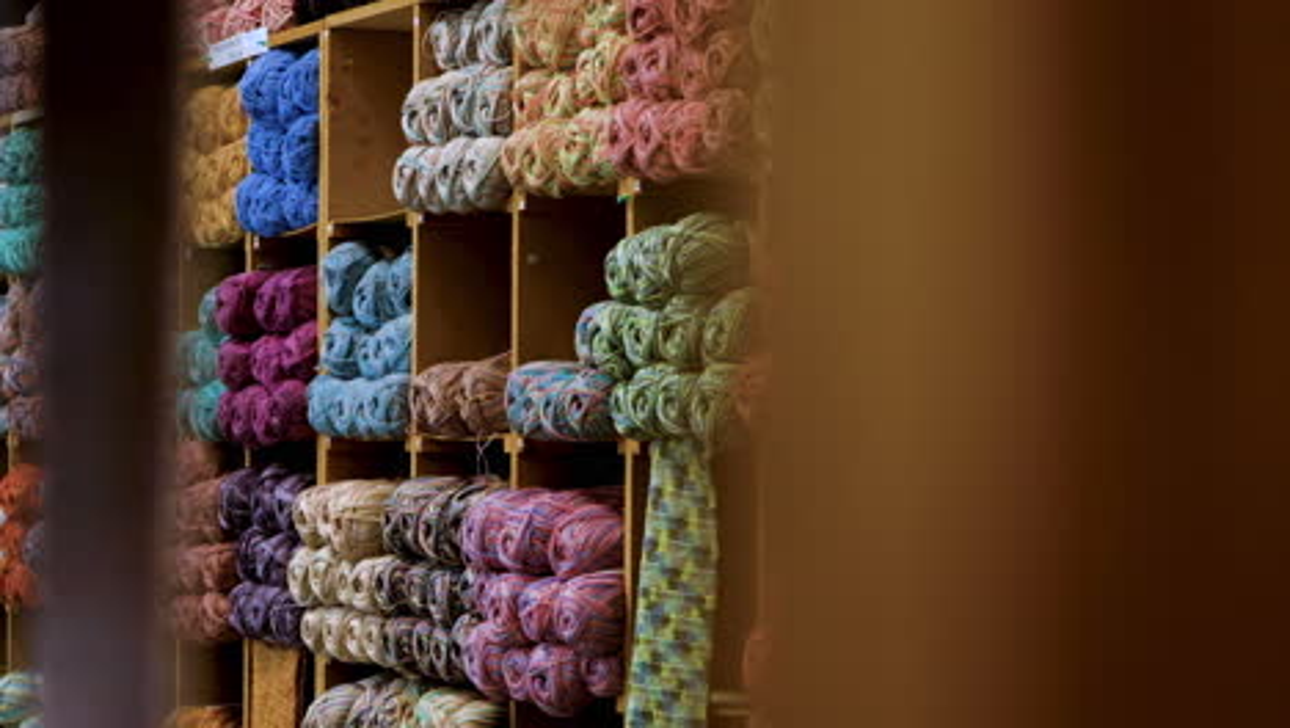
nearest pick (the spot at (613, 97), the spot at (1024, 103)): The spot at (1024, 103)
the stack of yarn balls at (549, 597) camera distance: 10 ft
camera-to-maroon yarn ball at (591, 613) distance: 10 ft
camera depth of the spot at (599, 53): 10 ft
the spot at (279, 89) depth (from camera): 13 ft
